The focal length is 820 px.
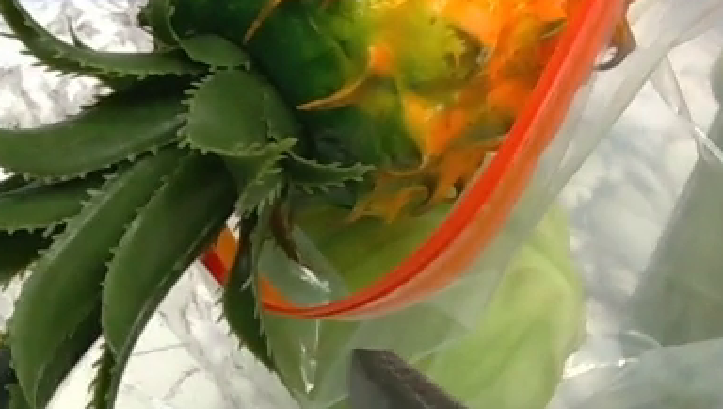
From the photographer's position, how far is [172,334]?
393 millimetres

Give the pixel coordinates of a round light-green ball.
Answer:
(524, 336)

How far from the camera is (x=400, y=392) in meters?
0.12

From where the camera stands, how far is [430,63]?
0.492ft

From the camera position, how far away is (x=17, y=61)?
56.6 cm

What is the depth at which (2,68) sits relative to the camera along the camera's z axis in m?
0.56

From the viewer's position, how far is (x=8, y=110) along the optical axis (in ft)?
1.69

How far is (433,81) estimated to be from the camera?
15.1cm

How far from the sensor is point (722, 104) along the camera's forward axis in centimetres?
33.1
